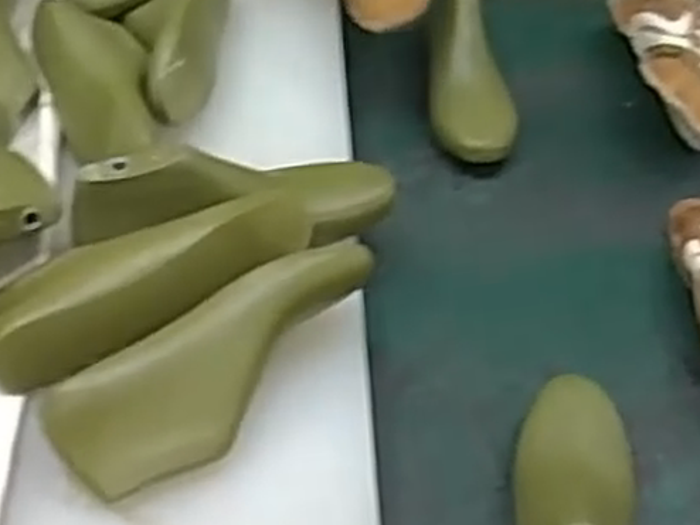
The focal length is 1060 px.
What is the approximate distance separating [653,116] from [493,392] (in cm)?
39.1

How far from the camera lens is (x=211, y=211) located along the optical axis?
73.3 cm

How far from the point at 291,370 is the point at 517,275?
23.9cm

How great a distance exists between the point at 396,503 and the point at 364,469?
0.035 m

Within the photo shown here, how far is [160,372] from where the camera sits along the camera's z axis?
646mm

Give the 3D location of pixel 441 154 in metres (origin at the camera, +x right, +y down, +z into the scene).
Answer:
(0.082, -0.097, 0.960)

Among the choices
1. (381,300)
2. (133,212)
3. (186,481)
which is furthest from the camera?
(381,300)

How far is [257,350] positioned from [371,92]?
38.9 cm

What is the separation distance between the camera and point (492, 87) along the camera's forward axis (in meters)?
0.977

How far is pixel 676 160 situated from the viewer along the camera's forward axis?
983 mm

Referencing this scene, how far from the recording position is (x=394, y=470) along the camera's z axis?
710mm

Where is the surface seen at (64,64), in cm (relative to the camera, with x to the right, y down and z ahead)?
(-23.7, -16.5, 88.1)

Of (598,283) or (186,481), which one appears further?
(598,283)

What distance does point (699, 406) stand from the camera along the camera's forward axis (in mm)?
798

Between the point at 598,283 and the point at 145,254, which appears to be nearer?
the point at 145,254

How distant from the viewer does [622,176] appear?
960 millimetres

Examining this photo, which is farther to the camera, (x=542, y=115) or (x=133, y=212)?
(x=542, y=115)

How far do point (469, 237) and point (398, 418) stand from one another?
7.78 inches

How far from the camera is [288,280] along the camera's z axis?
2.232 ft

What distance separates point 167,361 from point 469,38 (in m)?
0.487

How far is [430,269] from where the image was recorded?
2.778 ft

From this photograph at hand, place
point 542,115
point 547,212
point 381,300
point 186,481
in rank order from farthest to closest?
point 542,115
point 547,212
point 381,300
point 186,481

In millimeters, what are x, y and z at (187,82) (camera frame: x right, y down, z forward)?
(-131, -146, 860)
